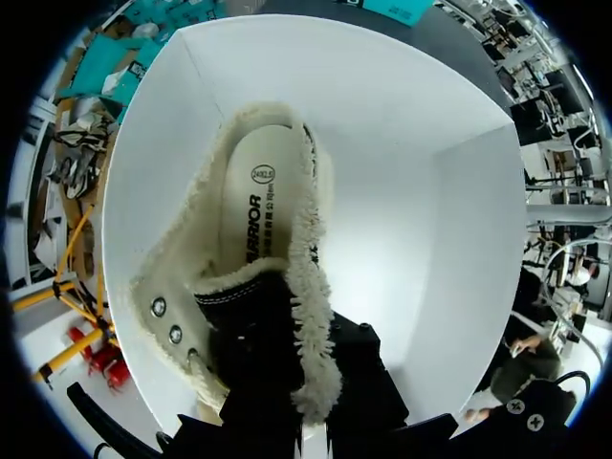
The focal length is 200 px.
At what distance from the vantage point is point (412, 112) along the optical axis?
0.15 m

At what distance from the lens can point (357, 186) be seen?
0.22m

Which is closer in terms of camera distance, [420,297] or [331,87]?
[331,87]

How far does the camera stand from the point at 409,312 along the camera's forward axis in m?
0.25

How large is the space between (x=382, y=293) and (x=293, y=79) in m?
0.25

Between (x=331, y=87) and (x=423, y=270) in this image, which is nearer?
(x=331, y=87)

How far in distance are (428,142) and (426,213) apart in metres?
0.10

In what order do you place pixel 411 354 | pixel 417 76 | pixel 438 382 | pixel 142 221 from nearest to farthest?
1. pixel 417 76
2. pixel 142 221
3. pixel 438 382
4. pixel 411 354

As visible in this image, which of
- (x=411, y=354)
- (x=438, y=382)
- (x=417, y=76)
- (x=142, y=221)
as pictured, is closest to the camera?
(x=417, y=76)

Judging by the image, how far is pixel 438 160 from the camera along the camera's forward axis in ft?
0.72

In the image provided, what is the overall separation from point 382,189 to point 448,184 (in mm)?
88

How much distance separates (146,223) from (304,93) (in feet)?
0.60

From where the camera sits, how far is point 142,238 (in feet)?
0.41

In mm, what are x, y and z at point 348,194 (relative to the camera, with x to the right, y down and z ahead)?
(41, -46, 223)

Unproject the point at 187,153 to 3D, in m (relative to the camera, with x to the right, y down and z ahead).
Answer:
(-0.121, -0.080, 0.158)

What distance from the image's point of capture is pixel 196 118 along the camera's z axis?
0.15m

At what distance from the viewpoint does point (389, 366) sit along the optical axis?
253mm

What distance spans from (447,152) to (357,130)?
121mm

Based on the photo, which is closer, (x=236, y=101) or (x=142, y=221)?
(x=142, y=221)

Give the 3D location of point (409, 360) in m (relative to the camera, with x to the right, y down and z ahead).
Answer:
(0.136, 0.175, 0.218)

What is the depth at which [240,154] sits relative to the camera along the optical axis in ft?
0.36

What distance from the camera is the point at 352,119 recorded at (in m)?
0.19

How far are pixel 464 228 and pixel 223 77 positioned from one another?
283 mm
